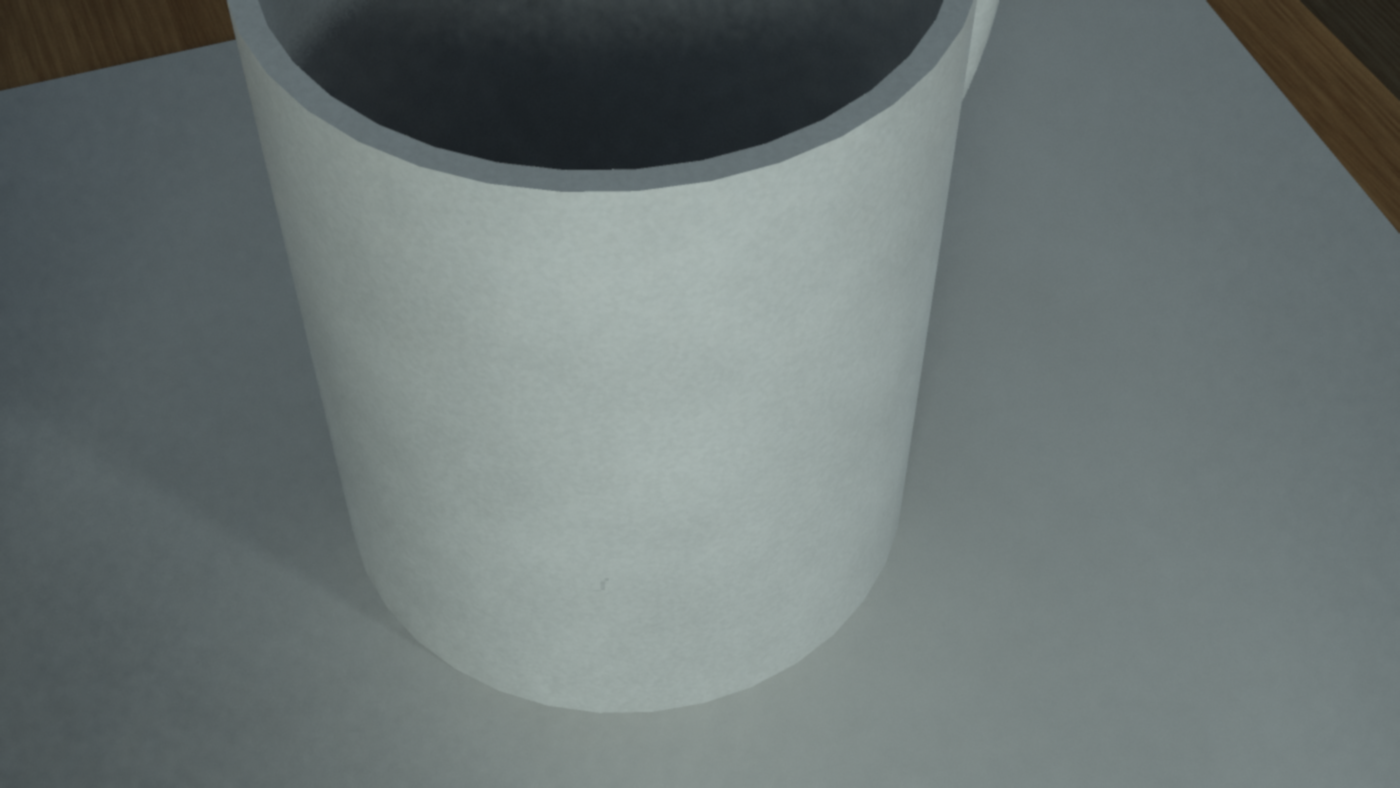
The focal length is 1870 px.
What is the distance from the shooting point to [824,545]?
0.243 metres

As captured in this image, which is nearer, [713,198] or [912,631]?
[713,198]

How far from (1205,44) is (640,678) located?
6.82 inches

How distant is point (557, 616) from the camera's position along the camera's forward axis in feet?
0.782

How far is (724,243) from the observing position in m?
0.188

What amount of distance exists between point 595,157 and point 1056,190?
0.085 m

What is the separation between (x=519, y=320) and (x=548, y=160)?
9.2 centimetres

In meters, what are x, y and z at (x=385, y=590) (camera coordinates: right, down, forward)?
(-0.044, 0.027, 0.262)

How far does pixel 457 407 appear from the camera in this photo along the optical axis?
210mm

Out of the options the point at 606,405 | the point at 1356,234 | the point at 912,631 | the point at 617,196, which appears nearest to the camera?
the point at 617,196

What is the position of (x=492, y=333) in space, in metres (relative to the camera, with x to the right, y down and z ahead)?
(-0.022, -0.006, 0.198)

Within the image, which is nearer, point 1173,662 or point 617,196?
point 617,196

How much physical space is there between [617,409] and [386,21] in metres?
0.072

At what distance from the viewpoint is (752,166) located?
18.2 cm

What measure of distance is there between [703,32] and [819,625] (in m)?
0.085

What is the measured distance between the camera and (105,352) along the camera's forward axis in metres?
0.297

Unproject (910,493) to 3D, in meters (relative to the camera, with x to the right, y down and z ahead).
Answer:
(0.031, 0.015, 0.280)

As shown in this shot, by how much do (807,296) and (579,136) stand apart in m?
0.090

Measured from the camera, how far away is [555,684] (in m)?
0.252

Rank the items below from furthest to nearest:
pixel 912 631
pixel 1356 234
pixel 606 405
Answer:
pixel 1356 234 → pixel 912 631 → pixel 606 405

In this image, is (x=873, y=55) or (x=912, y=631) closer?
(x=873, y=55)

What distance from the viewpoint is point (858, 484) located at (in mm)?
239

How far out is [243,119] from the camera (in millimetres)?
331
